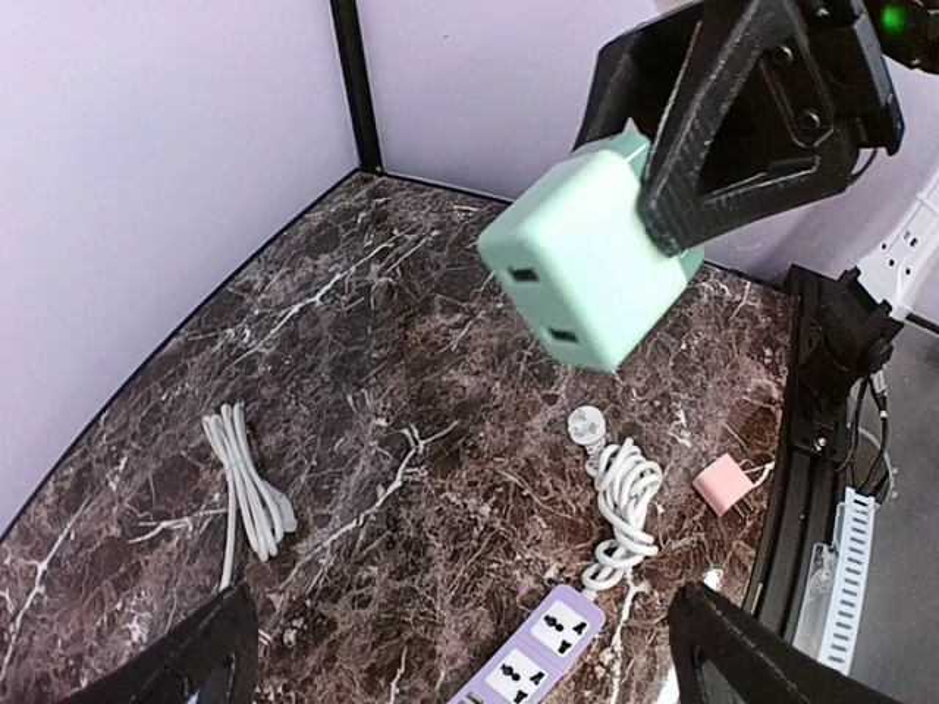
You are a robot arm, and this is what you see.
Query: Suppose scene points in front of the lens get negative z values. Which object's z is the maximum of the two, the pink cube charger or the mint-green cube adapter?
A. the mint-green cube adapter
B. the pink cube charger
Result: A.
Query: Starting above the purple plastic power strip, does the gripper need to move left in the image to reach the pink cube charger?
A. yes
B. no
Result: B.
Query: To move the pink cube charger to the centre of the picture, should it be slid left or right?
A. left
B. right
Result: A.
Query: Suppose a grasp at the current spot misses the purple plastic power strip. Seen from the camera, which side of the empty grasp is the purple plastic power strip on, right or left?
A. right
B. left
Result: A.
